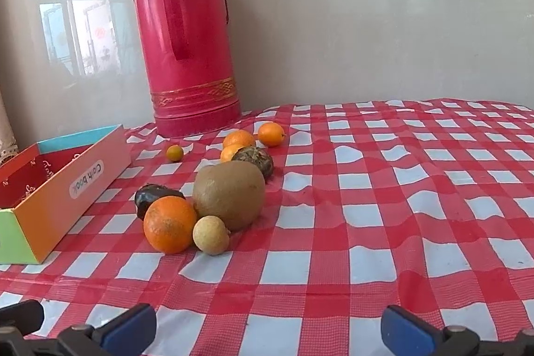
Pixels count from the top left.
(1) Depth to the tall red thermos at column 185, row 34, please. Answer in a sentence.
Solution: The camera sees the tall red thermos at column 185, row 34 at a depth of 444 millimetres.
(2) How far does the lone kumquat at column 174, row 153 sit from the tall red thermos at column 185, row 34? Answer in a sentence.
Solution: The distance of the tall red thermos at column 185, row 34 from the lone kumquat at column 174, row 153 is about 188 millimetres.
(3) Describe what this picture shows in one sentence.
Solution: Several fruits, including orange ones and a large brown one, sit on a red and white checkered tablecloth in front of a tall pinkish-red container, with a colorful open box on the left and gripper fingers at the bottom edge.
